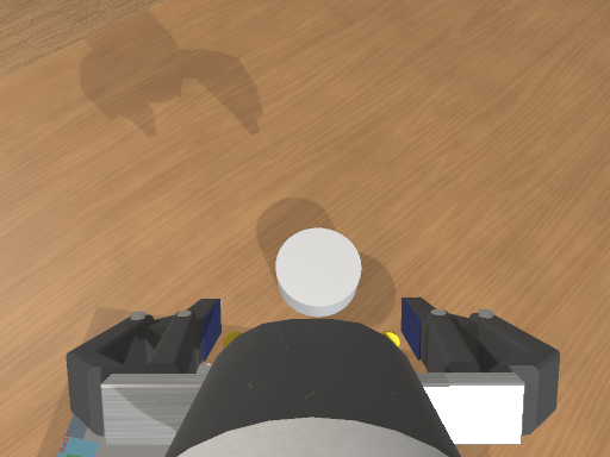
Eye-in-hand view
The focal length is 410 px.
I want to know how far the cap at <318, 271> is from the camera.

262 mm

Say which is more distant from the camera: the spot at pixel <18, 229> or the spot at pixel <601, 431>.

the spot at pixel <18, 229>

Depth of the spot at pixel <275, 250> from the viewer?

294 mm

